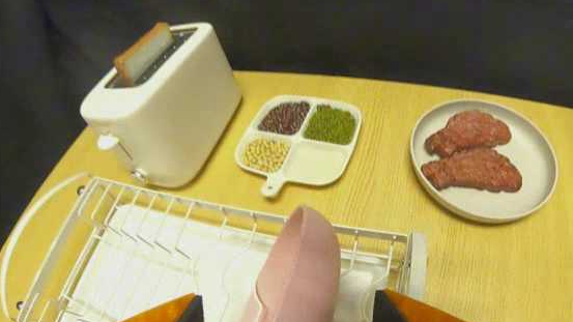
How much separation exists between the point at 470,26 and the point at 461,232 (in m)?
0.380

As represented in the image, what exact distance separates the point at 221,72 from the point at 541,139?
48.3cm

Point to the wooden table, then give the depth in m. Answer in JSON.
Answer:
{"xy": [552, 265], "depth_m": 0.274}

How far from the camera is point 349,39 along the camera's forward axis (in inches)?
22.17

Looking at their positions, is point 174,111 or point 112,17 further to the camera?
point 112,17

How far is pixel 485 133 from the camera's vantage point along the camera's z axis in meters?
0.408

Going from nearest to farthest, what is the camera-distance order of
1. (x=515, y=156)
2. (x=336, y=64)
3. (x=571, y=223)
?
(x=571, y=223)
(x=515, y=156)
(x=336, y=64)

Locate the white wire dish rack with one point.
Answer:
(106,265)

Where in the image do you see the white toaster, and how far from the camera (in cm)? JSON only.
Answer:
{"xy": [163, 103], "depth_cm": 38.6}

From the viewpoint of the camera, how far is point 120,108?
35.8cm

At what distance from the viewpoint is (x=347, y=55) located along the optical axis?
1.941 ft

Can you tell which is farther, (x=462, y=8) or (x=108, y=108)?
(x=462, y=8)

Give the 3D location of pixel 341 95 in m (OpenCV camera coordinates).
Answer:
(0.093, -0.127, 0.562)

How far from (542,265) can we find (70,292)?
22.76 inches

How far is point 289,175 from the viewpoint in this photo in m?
0.433

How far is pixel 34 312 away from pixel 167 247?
245mm

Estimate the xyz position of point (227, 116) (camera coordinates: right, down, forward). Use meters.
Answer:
(-0.095, -0.082, 0.536)

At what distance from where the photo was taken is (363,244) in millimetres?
348

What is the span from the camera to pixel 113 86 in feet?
1.305

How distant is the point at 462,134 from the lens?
41.4 cm
